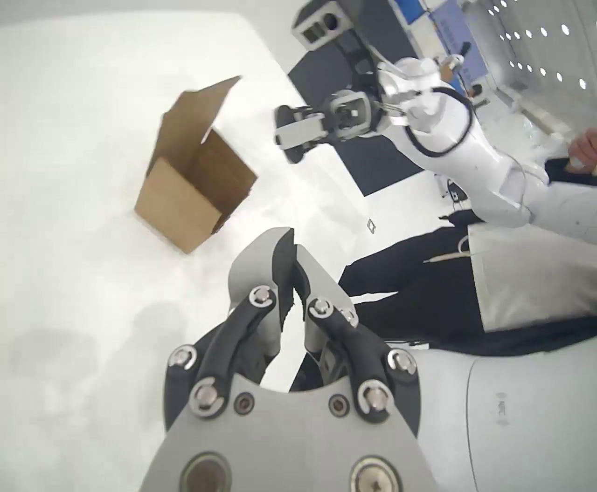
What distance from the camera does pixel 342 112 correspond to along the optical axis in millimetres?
226

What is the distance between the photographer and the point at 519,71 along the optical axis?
15.102 feet

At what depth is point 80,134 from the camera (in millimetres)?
239

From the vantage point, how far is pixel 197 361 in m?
0.069

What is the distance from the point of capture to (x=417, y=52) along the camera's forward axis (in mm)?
825

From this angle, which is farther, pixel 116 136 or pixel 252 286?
pixel 116 136

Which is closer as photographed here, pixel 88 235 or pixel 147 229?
pixel 88 235

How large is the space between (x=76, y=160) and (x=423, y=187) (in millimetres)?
4744

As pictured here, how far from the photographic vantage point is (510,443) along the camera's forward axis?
8.33 inches

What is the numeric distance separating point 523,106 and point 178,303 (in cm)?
809.6

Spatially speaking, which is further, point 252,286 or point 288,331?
point 288,331

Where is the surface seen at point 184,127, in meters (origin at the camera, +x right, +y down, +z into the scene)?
(-0.089, -0.102, 0.183)

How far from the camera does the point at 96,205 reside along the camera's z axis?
236 millimetres

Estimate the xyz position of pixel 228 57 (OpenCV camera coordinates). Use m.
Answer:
(-0.125, -0.384, 0.427)

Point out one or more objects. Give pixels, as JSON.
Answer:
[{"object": "carton", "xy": [192, 187]}]

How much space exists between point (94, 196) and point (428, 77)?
437 mm

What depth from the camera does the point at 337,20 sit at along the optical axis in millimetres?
201

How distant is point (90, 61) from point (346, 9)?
320 mm
